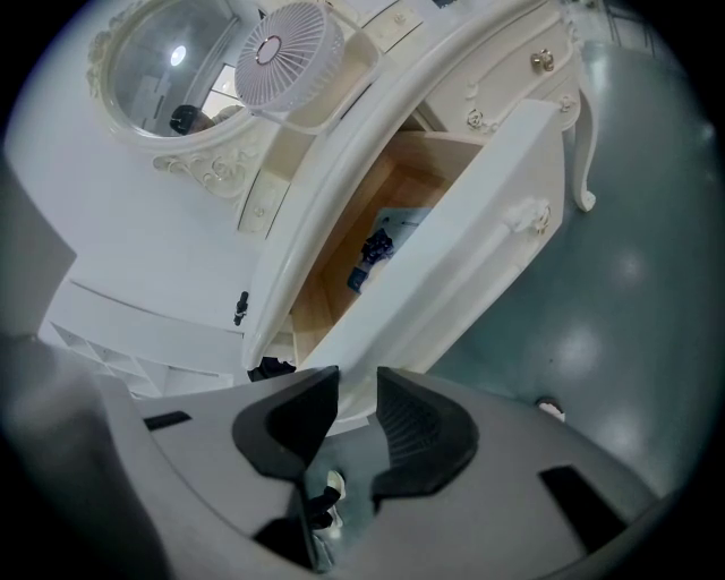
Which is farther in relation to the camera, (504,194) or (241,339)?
(241,339)

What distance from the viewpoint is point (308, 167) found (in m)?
0.23

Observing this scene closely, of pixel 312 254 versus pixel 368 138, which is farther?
pixel 312 254

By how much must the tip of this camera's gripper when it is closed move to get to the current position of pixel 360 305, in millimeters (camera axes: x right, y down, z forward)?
(7, -41, 6)

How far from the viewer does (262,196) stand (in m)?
0.34

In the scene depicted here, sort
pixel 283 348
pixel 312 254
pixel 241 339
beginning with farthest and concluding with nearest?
pixel 241 339 → pixel 283 348 → pixel 312 254

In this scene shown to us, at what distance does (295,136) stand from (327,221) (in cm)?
33.4

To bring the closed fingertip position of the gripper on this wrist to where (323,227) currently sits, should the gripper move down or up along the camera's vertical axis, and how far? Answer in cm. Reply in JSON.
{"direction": "up", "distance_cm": 10.8}

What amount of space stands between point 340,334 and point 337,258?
247 mm

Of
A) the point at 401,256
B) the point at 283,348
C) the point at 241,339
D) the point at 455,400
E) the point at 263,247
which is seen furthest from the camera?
the point at 241,339

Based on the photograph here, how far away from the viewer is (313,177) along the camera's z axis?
166 millimetres

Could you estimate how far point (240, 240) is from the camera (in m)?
0.53

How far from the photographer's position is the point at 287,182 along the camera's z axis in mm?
349

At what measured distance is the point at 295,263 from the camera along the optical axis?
160 millimetres

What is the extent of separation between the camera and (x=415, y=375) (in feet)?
0.29

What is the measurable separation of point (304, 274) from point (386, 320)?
0.361 feet

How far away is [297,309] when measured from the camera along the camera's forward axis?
0.28 metres

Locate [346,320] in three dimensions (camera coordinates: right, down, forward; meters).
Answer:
(-0.011, 0.022, 0.116)

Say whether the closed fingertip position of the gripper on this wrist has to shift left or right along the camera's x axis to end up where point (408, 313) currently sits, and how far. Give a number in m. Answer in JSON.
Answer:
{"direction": "right", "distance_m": 0.035}

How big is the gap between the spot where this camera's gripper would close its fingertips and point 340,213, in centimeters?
13.2

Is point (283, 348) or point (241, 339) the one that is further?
point (241, 339)

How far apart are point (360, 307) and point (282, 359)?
0.32 meters

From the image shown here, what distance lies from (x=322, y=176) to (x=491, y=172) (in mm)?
128

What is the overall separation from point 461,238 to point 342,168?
0.351ft

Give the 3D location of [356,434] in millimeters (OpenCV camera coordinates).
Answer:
(-35, 975, 932)

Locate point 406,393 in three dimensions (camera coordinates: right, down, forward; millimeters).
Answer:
(21, 51, 73)

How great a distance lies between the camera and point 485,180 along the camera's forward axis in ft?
0.26
